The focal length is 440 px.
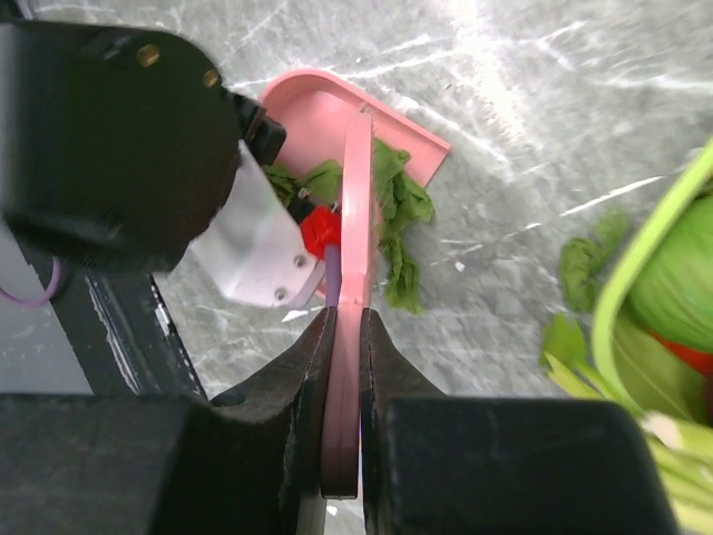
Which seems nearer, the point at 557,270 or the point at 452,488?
the point at 452,488

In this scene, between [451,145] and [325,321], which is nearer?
[325,321]

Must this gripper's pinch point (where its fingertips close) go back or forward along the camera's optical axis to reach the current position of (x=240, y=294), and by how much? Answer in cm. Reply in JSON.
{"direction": "forward", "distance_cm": 5.0}

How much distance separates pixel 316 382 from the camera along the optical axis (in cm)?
8.4

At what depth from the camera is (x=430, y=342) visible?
334 mm

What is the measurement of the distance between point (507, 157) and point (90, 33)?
25.5cm

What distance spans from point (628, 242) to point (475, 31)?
6.79 inches

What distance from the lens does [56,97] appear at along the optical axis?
0.085 metres

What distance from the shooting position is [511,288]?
311mm

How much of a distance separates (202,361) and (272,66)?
0.844 feet

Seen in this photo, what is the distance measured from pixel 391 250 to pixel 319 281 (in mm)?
112

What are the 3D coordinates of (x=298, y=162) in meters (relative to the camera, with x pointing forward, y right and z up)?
(0.328, -0.050, 0.077)

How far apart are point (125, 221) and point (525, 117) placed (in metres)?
0.263

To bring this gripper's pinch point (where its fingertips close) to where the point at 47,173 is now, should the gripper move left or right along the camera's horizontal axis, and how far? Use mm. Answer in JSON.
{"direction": "left", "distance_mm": 59}

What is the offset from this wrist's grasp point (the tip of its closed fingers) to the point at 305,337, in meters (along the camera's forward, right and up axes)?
(-0.037, -0.010, 0.000)

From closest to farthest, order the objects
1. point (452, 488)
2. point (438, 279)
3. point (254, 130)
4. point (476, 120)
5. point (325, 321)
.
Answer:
point (452, 488) → point (325, 321) → point (254, 130) → point (476, 120) → point (438, 279)

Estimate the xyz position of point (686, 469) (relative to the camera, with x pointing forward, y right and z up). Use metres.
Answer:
(0.204, 0.151, -0.096)

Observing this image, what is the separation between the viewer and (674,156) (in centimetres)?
27.1

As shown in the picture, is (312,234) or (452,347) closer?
(312,234)

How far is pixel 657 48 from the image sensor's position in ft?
0.868

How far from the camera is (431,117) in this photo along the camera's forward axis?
0.306 metres

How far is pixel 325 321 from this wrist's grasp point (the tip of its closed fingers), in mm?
25

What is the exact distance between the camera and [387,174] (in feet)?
0.973

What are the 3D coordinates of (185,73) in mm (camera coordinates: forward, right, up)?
(111, -46, 49)

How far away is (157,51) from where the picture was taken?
10.2 cm

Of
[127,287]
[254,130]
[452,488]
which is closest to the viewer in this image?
[452,488]

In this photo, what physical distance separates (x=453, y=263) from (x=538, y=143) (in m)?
0.099
